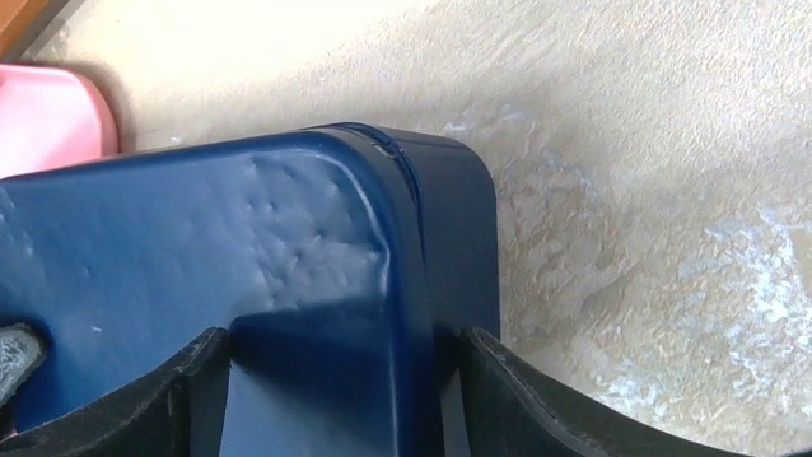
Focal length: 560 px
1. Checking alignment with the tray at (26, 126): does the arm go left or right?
left
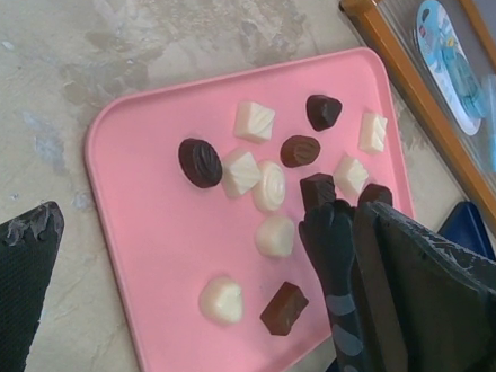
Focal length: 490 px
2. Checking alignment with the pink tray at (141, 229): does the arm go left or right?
left
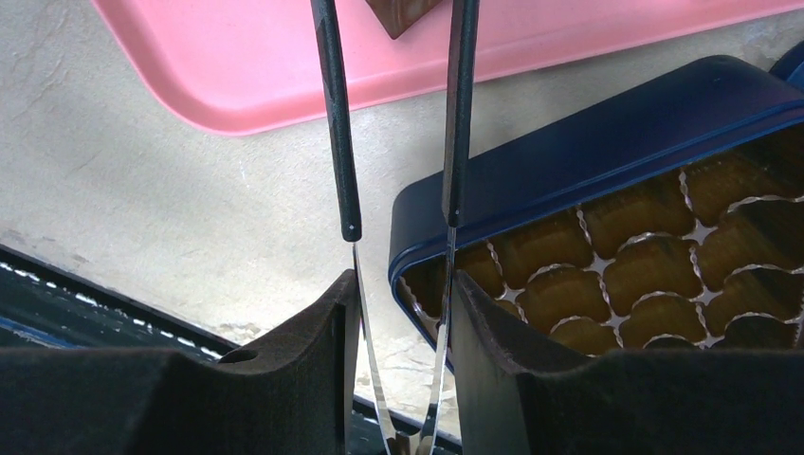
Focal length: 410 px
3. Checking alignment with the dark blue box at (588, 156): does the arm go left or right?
right
